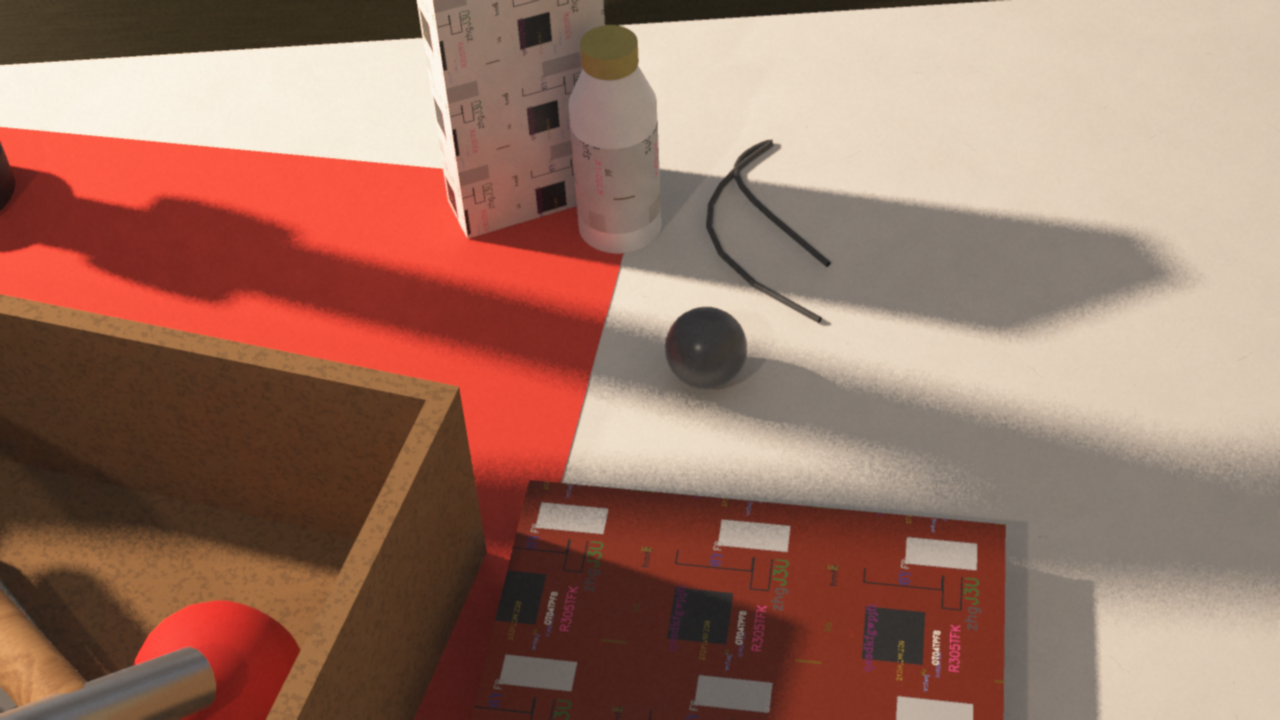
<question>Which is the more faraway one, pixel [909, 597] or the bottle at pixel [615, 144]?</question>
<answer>The bottle at pixel [615, 144]</answer>
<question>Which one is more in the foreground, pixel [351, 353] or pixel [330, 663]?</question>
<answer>Pixel [330, 663]</answer>
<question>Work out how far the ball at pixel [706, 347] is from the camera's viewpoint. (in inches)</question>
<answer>35.2 inches</answer>
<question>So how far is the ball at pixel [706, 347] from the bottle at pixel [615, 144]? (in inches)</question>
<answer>4.9 inches</answer>
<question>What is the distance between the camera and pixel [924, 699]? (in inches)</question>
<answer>30.1 inches</answer>
